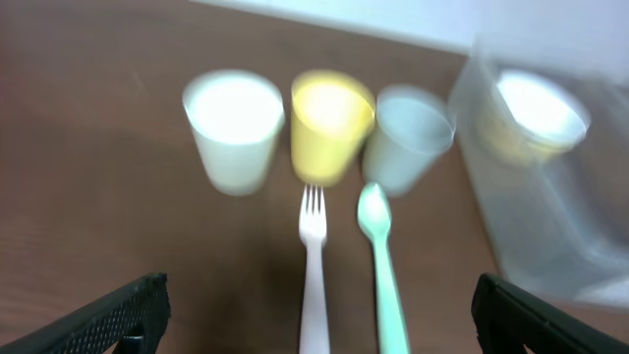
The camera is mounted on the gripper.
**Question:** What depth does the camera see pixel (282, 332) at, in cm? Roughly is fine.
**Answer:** 24 cm

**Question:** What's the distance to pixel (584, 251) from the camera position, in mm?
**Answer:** 256 mm

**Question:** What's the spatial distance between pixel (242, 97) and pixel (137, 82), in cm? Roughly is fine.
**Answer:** 19 cm

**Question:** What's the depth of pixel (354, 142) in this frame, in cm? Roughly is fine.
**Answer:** 28 cm

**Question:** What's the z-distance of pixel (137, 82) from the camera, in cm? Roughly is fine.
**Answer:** 39 cm

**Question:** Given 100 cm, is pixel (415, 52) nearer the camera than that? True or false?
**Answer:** true

